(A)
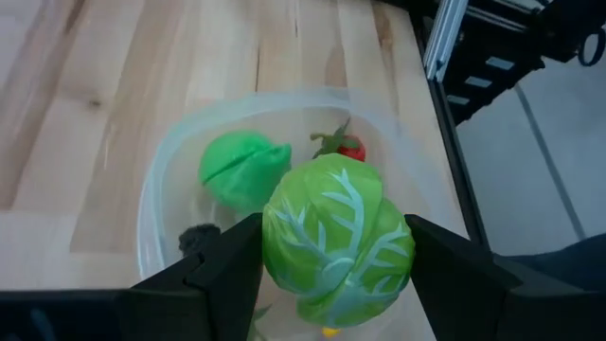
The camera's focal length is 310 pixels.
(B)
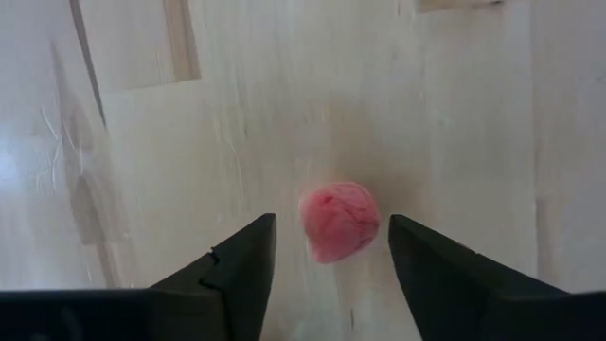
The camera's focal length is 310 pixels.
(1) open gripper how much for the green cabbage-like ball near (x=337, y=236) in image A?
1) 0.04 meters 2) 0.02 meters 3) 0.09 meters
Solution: 1
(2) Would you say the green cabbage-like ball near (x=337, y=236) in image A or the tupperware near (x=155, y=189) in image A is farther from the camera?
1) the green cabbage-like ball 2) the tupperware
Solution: 2
